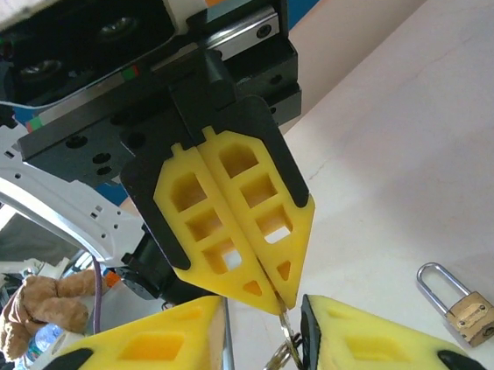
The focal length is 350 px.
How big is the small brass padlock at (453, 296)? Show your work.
Physical span ≈ 7.6 cm
Opposite edges: (422, 266), (492, 335)
Span in pixels = √((492 − 422)² + (335 − 266)²) = 98 px
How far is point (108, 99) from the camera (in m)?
0.11
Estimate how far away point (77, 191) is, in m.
0.40
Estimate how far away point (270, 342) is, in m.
0.37
